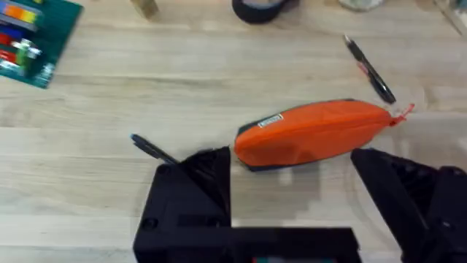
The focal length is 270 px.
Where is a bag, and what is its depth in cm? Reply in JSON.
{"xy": [314, 133], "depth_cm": 35.5}
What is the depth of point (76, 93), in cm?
44.5
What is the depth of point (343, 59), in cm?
46.3
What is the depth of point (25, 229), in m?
0.411
